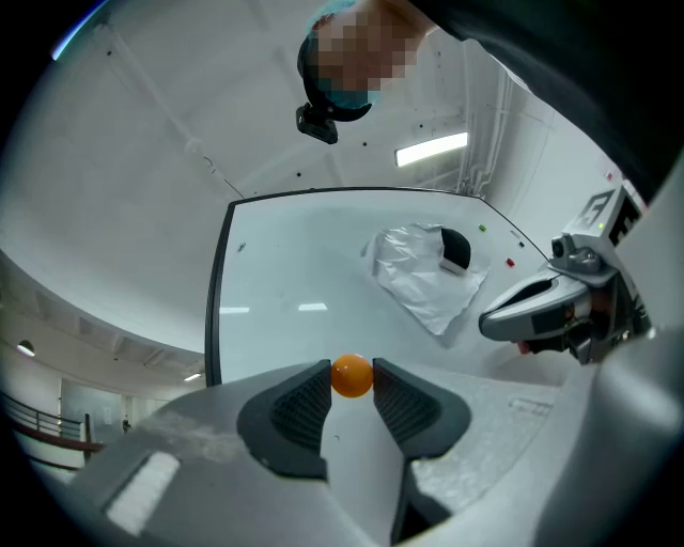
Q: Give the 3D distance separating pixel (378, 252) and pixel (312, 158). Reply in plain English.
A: The distance of pixel (378, 252) from pixel (312, 158) is about 2.50m.
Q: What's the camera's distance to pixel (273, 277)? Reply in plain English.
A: In this image, the depth of pixel (273, 277) is roughly 0.24m.
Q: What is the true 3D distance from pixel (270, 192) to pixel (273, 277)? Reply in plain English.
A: The distance of pixel (270, 192) from pixel (273, 277) is about 2.54m.
